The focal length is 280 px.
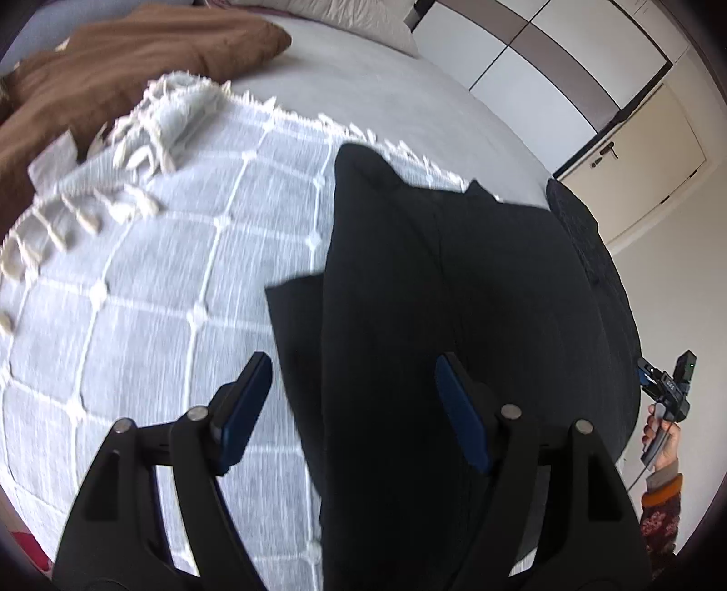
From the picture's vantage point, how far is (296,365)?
14.8 centimetres

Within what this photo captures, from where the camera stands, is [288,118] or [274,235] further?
[288,118]

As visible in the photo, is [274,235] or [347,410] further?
[274,235]

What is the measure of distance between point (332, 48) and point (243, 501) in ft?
2.695

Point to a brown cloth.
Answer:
(114, 67)

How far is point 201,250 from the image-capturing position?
0.159 meters

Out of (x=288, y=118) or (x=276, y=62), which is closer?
(x=288, y=118)

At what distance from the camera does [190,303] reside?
0.142 m

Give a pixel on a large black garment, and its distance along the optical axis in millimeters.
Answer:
[409, 282], 176 millimeters

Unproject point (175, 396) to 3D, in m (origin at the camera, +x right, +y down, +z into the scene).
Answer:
(-0.091, 0.057, 0.116)

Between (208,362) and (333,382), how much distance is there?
0.069 meters

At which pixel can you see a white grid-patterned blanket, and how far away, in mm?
[159,273], 140 mm

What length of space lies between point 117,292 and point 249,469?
0.410 feet

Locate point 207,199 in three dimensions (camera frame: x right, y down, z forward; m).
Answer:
(-0.105, -0.064, 0.176)

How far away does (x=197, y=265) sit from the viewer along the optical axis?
6.06 inches

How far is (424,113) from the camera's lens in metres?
0.485

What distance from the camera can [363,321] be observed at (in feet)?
0.498

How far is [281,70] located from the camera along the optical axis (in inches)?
13.14

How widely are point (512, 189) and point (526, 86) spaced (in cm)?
165.3

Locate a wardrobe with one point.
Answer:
[567,58]

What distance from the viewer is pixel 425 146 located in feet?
1.271
